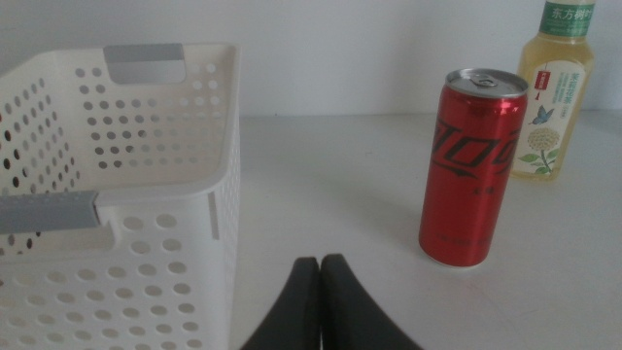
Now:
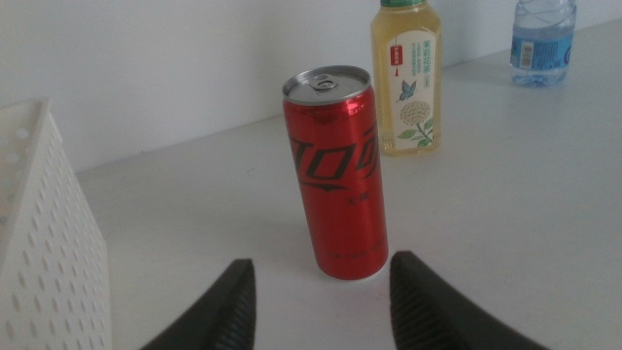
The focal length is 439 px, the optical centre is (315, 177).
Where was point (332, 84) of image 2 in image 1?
[492, 83]
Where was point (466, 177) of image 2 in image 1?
[578, 212]
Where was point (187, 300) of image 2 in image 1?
[300, 238]
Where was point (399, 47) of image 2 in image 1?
[548, 73]
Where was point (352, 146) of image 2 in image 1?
[496, 141]
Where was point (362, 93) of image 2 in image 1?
[518, 97]
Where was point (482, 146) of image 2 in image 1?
[600, 189]
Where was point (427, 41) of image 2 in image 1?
[576, 74]
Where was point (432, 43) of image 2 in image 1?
[581, 77]
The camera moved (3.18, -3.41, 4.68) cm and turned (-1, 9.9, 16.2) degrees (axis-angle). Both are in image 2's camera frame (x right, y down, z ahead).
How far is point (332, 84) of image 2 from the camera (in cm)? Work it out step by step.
In image 1: (492, 83)
Lens distortion: small
Without the rotation = (492, 83) rotated by (1, -9.9, -16.2) degrees = (378, 46)
Disparity in x = 378 - 332 = 46 px
Pixels from centre = 378 - 315 = 63 px
Depth = (focal length × move right - pixels from centre × move ahead) / disparity = (439 × 3.18 - 63 × 4.68) / 46 = (1396.02 - 294.84) / 46 = 1101.18 / 46 = 23.9 cm
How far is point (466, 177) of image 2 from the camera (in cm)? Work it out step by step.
In image 1: (578, 212)
Lens distortion: small
Without the rotation = (578, 212) rotated by (1, -9.9, -16.2) degrees = (483, 143)
Disparity in y = 143 - 177 = -34 px
Pixels from centre = 143 - 177 = -34 px
Depth = (focal length × move down - pixels from centre × move ahead) / disparity = (439 × (-3.41) - (-34) × 4.68) / (-34) = (-1496.99 - (-159.12)) / (-34) = -1337.87 / (-34) = 39.3 cm
